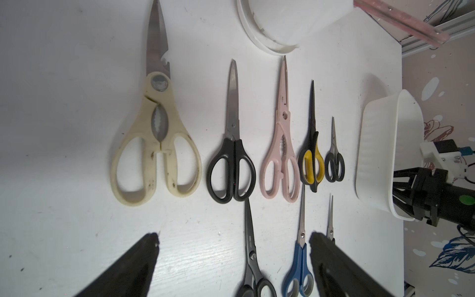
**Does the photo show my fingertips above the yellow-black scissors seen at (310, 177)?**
No.

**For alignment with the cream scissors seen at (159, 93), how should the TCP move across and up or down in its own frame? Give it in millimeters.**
The alignment correction needed for the cream scissors seen at (159, 93) in the tool frame is 75 mm left and 57 mm up.

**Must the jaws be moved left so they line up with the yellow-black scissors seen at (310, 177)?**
No.

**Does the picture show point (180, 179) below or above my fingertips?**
In the picture, point (180, 179) is above the fingertips.

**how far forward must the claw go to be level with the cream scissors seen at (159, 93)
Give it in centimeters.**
10.7 cm.

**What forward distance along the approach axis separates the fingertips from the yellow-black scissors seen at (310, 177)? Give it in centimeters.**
Approx. 15.9 cm.

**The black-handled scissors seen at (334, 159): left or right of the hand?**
The answer is right.

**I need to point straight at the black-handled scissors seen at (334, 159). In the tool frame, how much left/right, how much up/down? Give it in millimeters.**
The gripper should go 187 mm right and 76 mm down.

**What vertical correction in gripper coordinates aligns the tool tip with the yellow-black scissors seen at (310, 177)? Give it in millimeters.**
The gripper's vertical error to the yellow-black scissors seen at (310, 177), expressed in its own frame, is 80 mm down.

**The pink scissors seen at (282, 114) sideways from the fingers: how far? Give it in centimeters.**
Looks like 7.4 cm right.

